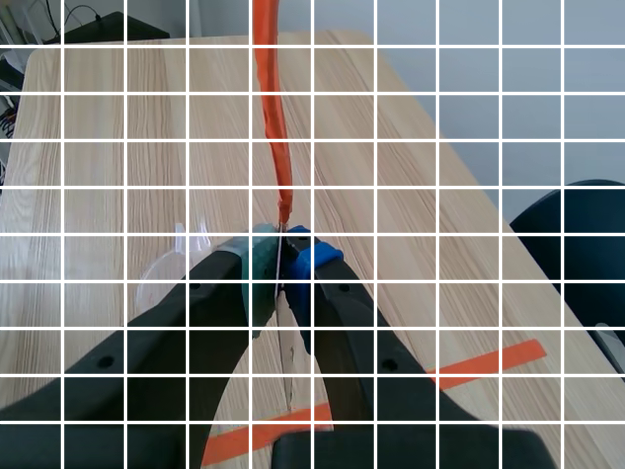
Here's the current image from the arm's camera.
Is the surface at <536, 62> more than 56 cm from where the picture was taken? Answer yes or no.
Yes.
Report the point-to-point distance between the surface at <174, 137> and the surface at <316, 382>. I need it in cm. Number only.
38.3
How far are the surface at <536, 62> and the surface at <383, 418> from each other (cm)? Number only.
99.4
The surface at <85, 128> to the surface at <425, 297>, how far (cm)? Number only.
50.4
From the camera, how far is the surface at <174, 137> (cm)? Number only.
54.2
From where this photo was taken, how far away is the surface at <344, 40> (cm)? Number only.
74.3
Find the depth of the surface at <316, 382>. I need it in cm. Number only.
36.1
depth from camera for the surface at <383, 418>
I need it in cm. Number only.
5.6
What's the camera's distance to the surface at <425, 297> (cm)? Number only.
42.8
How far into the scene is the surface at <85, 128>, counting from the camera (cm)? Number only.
53.6
